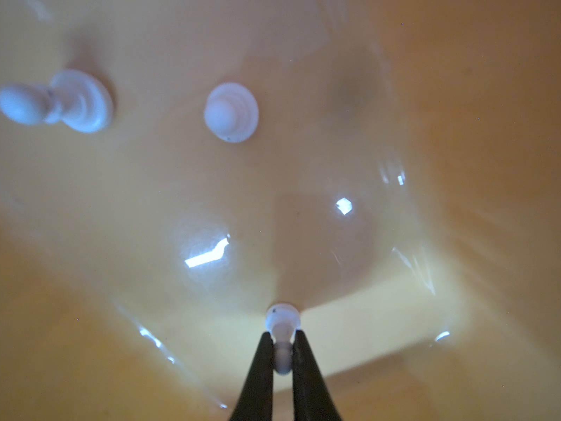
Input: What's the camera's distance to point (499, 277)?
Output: 73mm, roughly.
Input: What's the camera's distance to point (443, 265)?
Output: 95mm, roughly.
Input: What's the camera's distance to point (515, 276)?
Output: 66mm, roughly.
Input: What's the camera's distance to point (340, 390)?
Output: 126mm, roughly.
